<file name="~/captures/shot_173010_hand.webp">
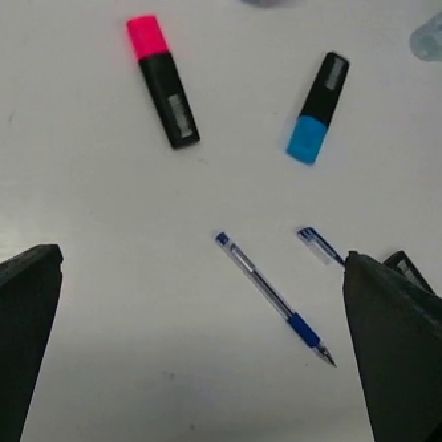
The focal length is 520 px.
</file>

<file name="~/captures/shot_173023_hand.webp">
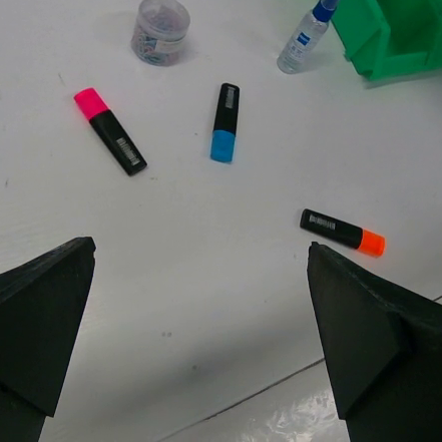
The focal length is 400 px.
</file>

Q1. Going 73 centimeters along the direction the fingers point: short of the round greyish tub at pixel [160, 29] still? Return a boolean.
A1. false

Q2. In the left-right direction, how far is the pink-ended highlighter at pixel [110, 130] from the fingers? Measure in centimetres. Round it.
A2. 11 centimeters left.

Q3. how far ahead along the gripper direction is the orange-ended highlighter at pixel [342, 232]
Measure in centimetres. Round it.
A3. I'd say 18 centimeters.

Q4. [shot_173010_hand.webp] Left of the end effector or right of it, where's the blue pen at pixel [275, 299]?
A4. Should be right.

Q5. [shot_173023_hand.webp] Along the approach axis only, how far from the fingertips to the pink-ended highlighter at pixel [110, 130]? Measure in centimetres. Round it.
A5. 24 centimeters forward.

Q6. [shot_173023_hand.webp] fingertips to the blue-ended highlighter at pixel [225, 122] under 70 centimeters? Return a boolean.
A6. true

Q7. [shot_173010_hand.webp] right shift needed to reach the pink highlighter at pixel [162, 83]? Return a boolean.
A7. false

